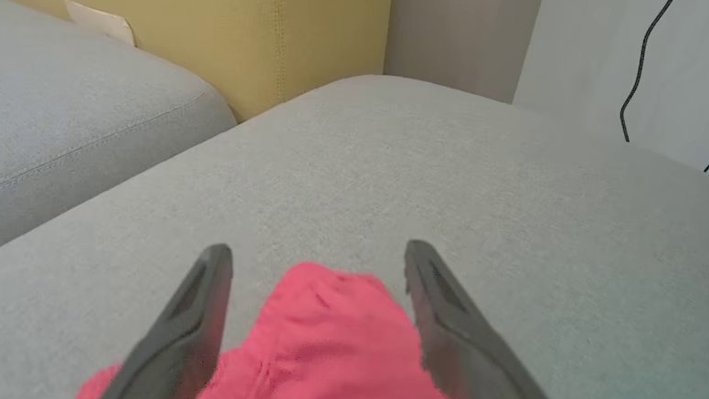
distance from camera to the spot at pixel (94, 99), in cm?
57.7 cm
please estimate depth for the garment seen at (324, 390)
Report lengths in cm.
16.3 cm
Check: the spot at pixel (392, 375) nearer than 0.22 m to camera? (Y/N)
Y
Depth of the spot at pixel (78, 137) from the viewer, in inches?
20.3 in
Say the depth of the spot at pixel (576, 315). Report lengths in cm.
30.1 cm
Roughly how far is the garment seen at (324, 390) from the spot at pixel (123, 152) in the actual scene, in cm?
49.3 cm
